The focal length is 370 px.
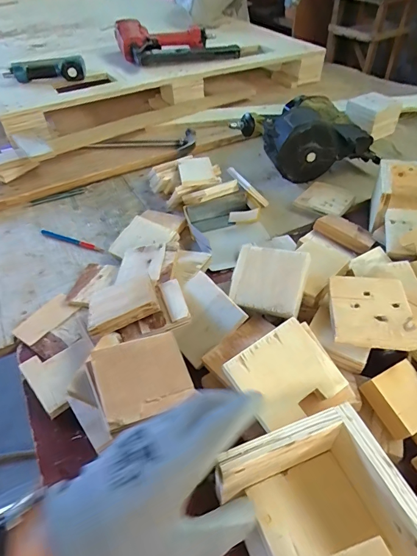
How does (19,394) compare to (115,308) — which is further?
(19,394)

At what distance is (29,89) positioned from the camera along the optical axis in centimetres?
88.9

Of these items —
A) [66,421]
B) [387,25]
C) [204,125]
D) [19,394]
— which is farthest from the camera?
[387,25]

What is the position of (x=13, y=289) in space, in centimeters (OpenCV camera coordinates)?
(-30.3, 1.8, 57.3)

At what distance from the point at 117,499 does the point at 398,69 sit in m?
2.76

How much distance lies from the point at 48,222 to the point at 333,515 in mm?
627

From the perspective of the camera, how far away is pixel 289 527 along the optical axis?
31.1 cm

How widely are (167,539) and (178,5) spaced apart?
170.5 centimetres

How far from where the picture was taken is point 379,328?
1.281 ft

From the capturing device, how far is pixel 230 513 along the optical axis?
256 mm

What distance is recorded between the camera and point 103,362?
0.38 meters

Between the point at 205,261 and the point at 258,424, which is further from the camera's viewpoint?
the point at 205,261

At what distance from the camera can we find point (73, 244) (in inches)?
25.46

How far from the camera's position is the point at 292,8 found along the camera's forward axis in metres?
2.36

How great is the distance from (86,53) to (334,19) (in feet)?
5.81

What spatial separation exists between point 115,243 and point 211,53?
0.69 metres

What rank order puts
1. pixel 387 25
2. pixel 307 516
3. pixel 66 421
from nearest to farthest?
pixel 307 516
pixel 66 421
pixel 387 25

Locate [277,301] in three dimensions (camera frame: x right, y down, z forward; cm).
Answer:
(8.2, 2.8, 44.4)

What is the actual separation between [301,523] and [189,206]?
1.662ft

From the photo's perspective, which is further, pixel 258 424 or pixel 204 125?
pixel 204 125

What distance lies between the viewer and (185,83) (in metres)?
0.97

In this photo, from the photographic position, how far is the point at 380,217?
1.941 feet

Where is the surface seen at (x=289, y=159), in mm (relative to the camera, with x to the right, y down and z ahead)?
(159, -232, 724)
